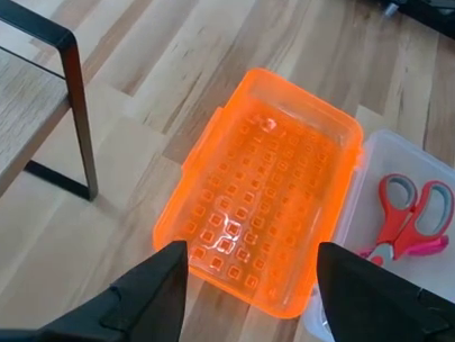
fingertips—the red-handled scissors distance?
28.2 centimeters.
